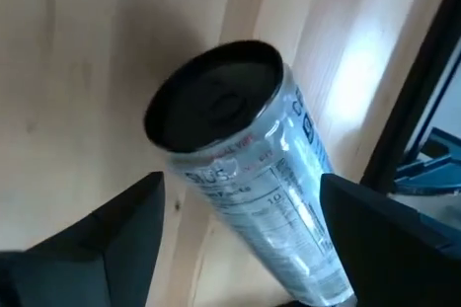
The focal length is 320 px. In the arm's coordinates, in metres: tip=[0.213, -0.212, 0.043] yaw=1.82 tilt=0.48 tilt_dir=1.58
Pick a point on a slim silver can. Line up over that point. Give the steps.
Slim silver can: pixel (255, 180)
Spot straight below the gripper: (251, 186)
Offset right in the picture ~ -0.003 m
Offset up in the picture ~ 0.007 m
Picture right, in the arm's axes = (cos(yaw), sin(yaw)) = (cos(1.82), sin(1.82)) = (-0.247, 0.969)
Picture up, in the arm's axes = (-sin(yaw), cos(yaw)) = (-0.969, -0.247)
Move = offset right * picture right + offset up * picture up = -0.003 * (-0.247, 0.969) + 0.007 * (-0.969, -0.247) = (-0.006, -0.005) m
Goal = tip + move = (0.213, -0.212) + (-0.006, -0.005) = (0.207, -0.217) m
Distance to move = sqrt((-0.006)**2 + (-0.005)**2) = 0.008 m
Lined up before the move (within 0.02 m)? 0.008 < 0.02, so yes
